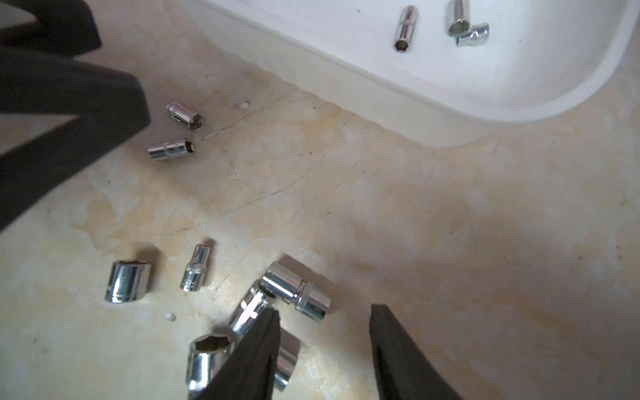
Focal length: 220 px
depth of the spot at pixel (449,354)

It's 13.7 centimeters away.

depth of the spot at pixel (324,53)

It's 10.8 centimeters away.

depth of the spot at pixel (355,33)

It's 16.7 centimeters away.

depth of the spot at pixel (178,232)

It's 15.6 centimeters away.

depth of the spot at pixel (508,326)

It's 13.7 centimeters away.

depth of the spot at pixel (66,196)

It's 16.4 centimeters away.

